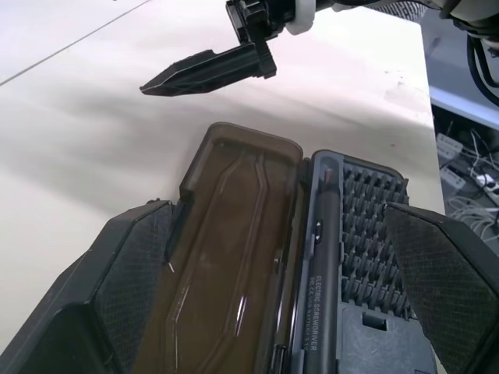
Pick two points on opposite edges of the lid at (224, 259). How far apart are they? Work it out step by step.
Actual size ≈ 7.3 cm
Endpoints: (175, 247), (292, 277)
Size in the image = sqrt((292 - 175)^2 + (277 - 247)^2) = 121 px
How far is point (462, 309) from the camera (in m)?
0.065
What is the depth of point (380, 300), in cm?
17.8
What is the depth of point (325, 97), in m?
0.339
